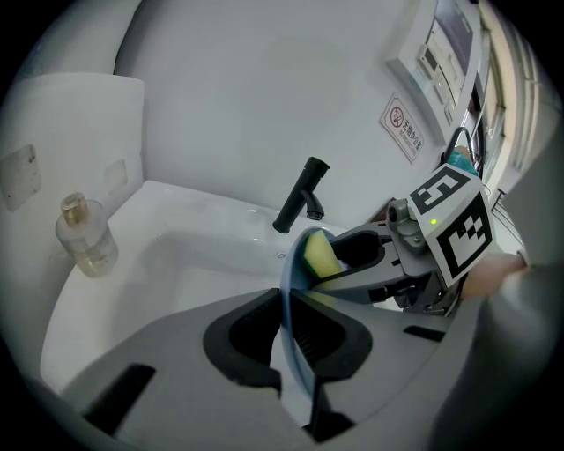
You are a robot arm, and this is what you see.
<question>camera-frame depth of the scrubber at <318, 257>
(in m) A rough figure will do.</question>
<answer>0.14 metres.</answer>
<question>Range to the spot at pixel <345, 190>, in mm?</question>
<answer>396 millimetres.</answer>
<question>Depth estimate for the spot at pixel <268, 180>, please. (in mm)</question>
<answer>338 millimetres.</answer>
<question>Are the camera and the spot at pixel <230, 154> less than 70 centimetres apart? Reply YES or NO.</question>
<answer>YES.</answer>
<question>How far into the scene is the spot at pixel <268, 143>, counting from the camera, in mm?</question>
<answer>282 millimetres.</answer>
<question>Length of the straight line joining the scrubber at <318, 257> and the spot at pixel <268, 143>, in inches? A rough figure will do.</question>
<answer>11 inches.</answer>
